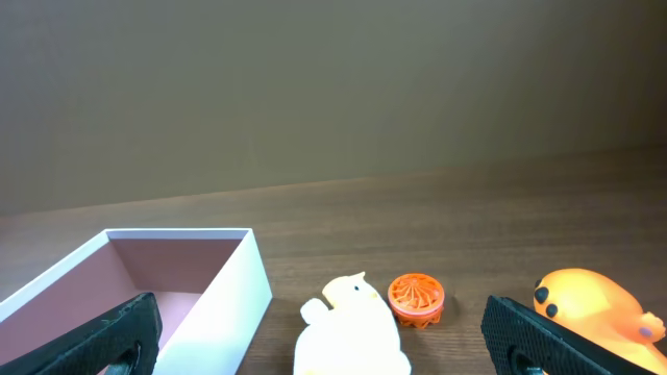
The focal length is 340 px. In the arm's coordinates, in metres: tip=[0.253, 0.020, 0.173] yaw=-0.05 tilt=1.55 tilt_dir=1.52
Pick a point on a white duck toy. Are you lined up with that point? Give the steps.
White duck toy: at (349, 328)
Going straight down, the gripper lands: below the image
Error right in the image: about -0.004 m
Error up in the image: about 0.109 m
Image right, in the arm's axes = (cos(yaw), sin(yaw)) = (cos(-0.05), sin(-0.05)) = (0.999, -0.050)
Image up, in the arm's axes = (-sin(yaw), cos(yaw)) = (0.050, 0.999)
Move = error right * image right + error up * image up = -0.004 * (0.999, -0.050) + 0.109 * (0.050, 0.999) = (0.001, 0.109) m
Goal = tip + move = (0.253, 0.020) + (0.001, 0.109) = (0.254, 0.129) m
Length of the move = sqrt(0.001^2 + 0.109^2) = 0.109 m
Lined up (within 0.02 m)? 0.109 >= 0.02, so no
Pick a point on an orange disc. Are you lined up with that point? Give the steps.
Orange disc: at (418, 297)
Going straight down, the gripper lands: below the image
Error right in the image: about 0.059 m
Error up in the image: about 0.170 m
Image right, in the arm's axes = (cos(yaw), sin(yaw)) = (cos(-0.05), sin(-0.05)) = (0.999, -0.050)
Image up, in the arm's axes = (-sin(yaw), cos(yaw)) = (0.050, 0.999)
Move = error right * image right + error up * image up = 0.059 * (0.999, -0.050) + 0.170 * (0.050, 0.999) = (0.067, 0.167) m
Goal = tip + move = (0.253, 0.020) + (0.067, 0.167) = (0.320, 0.187) m
Length of the move = sqrt(0.067^2 + 0.167^2) = 0.180 m
Lined up (within 0.02 m)? 0.180 >= 0.02, so no
